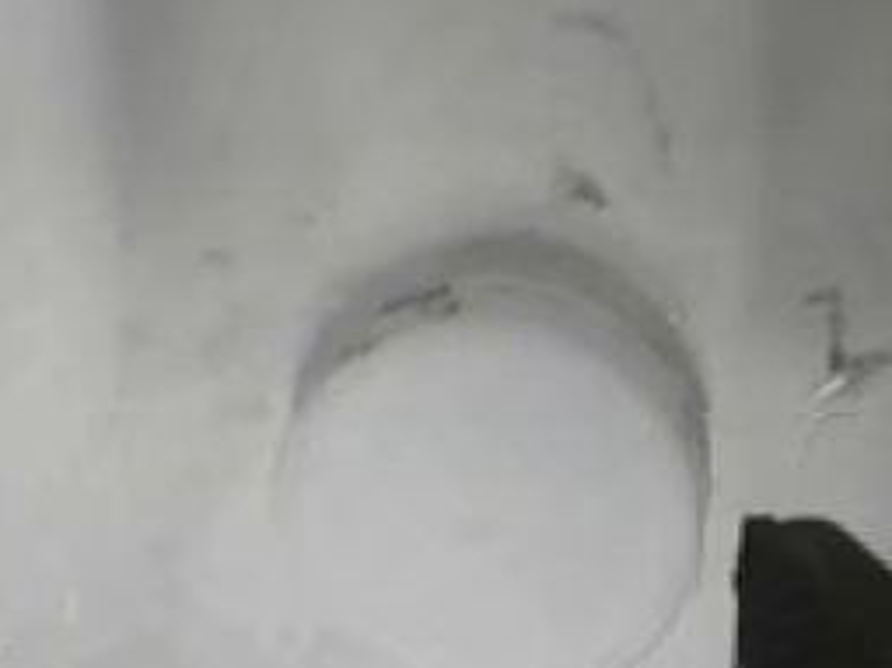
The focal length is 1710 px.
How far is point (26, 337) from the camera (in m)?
0.16
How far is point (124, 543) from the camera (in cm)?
16.5
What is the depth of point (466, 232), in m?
0.15
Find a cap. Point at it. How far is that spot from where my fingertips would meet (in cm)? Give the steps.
Where the fingertips would meet: pixel (352, 652), depth ≈ 12.1 cm
Cap: pixel (494, 470), depth ≈ 15.2 cm
Forward = object depth - fingertip depth = 15.2 - 12.1 = 3.1 cm
Right of the fingertips ≈ 1.2 cm
Down from the fingertips ≈ -1.0 cm
Total distance = √(forward² + right² + down²) = √(3.1² + 1.2² + (-1.0)²) = 3.5 cm
